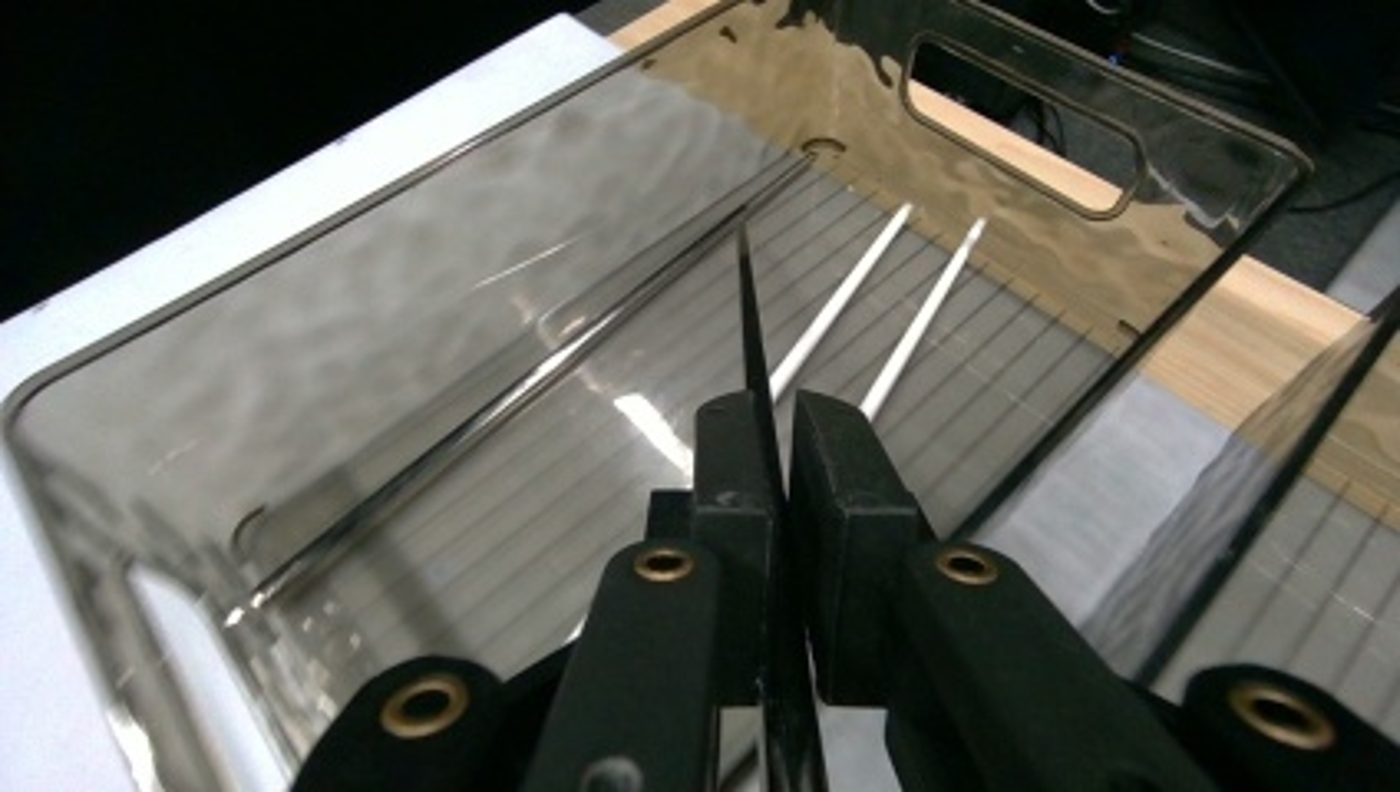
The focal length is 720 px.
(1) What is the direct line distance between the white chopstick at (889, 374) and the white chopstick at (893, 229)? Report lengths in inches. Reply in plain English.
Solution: I'd say 2.5 inches.
